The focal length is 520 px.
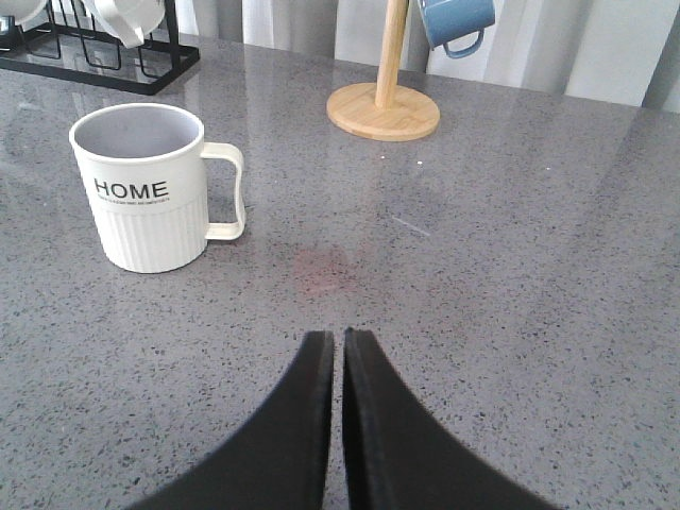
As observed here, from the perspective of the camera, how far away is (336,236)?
432 millimetres

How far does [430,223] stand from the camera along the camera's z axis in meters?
0.455

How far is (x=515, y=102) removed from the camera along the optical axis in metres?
0.665

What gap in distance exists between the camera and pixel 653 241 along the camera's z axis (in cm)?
46.0

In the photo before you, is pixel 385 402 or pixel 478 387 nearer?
pixel 385 402

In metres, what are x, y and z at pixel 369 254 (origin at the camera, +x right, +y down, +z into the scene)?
(0.026, 0.009, 0.417)

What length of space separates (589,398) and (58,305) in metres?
0.345

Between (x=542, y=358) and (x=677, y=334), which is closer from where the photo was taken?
(x=542, y=358)

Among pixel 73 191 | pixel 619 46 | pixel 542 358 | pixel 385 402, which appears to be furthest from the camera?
pixel 619 46

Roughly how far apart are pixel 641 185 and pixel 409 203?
9.76 inches

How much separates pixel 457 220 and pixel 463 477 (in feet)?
1.354

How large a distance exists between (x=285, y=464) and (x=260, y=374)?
0.865ft

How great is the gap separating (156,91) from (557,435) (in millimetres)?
532

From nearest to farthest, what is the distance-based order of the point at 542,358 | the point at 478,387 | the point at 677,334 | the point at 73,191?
the point at 478,387 → the point at 542,358 → the point at 677,334 → the point at 73,191

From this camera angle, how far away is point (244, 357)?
0.329 metres

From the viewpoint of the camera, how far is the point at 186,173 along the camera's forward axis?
0.345 metres

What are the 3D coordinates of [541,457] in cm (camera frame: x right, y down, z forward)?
(11.3, 11.9, 29.2)

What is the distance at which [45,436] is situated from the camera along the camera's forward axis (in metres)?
0.281

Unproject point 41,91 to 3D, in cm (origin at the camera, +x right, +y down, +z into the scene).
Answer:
(-31.8, -16.3, 57.0)

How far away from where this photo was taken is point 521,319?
0.374m

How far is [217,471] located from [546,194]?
19.61 inches

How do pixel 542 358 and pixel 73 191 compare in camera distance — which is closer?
pixel 542 358

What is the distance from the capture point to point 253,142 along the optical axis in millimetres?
541
